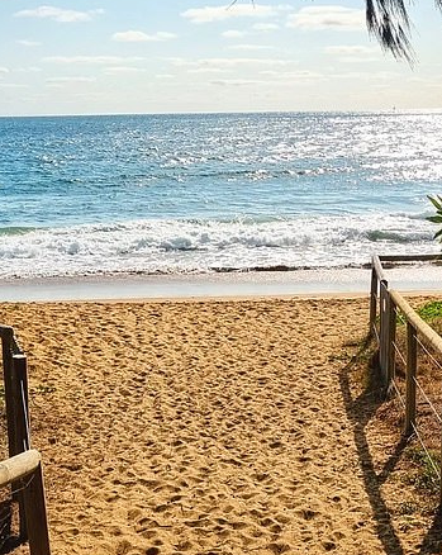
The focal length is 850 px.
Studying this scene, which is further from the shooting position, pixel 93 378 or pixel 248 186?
pixel 248 186

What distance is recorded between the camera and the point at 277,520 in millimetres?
4937

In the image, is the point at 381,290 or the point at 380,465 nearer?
the point at 380,465

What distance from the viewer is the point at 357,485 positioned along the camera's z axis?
547 cm

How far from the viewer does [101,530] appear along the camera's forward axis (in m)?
4.81

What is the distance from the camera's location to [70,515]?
16.5 feet

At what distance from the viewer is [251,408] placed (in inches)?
280

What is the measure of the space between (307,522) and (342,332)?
5.01 metres

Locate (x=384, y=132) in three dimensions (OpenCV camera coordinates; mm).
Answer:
(15013, -13342, 78432)

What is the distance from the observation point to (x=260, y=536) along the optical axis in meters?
4.72

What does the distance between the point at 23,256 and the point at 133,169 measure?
2617 centimetres

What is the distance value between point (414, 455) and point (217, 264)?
466 inches

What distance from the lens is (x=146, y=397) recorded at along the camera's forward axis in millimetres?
7440

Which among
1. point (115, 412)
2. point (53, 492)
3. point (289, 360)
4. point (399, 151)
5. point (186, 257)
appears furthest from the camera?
point (399, 151)

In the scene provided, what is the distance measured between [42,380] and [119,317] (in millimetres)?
2828

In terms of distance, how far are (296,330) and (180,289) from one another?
4561 millimetres

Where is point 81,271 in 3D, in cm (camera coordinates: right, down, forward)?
(-276, -11, 1665)

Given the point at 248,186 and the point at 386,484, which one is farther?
the point at 248,186

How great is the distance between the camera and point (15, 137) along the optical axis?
7205 cm

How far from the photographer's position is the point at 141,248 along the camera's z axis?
20.1 m

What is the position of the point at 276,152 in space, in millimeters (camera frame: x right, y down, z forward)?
(3684, -8274, 56300)

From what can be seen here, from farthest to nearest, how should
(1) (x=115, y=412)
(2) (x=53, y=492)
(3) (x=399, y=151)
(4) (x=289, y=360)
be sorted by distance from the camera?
(3) (x=399, y=151) → (4) (x=289, y=360) → (1) (x=115, y=412) → (2) (x=53, y=492)

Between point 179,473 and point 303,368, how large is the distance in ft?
9.61
